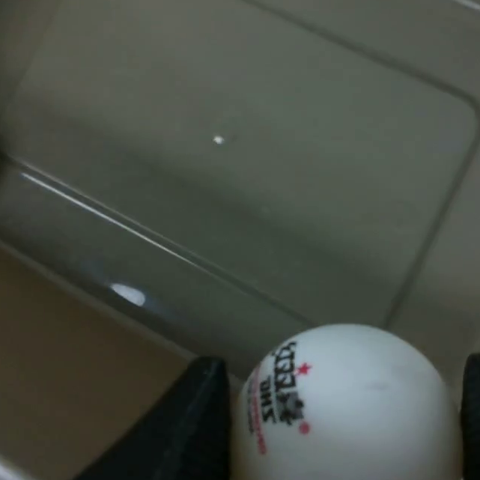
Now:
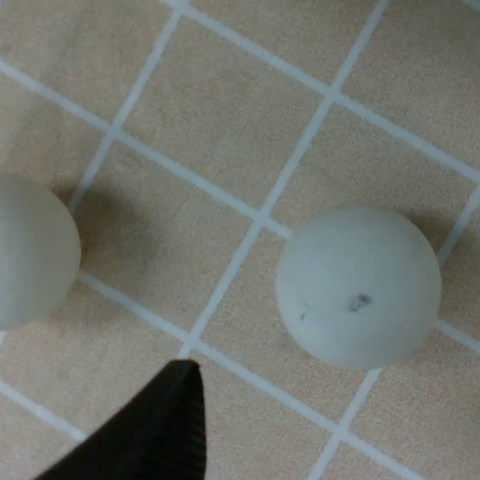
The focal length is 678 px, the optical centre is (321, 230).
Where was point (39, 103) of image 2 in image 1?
out of view
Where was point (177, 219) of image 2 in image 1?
out of view
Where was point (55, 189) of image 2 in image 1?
out of view
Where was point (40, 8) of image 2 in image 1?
out of view
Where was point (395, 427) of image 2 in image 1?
out of view
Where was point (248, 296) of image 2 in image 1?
out of view
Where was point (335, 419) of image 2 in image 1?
out of view
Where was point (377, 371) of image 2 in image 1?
out of view
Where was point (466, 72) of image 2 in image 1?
out of view
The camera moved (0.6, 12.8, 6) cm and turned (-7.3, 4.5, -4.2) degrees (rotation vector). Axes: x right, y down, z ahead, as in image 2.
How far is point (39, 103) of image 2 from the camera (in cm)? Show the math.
Same point in image 1: out of view, so can't triangulate
Depth ≈ 19.1 cm
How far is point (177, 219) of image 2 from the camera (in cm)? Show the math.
Same point in image 1: out of view, so can't triangulate
Depth ≈ 18.8 cm
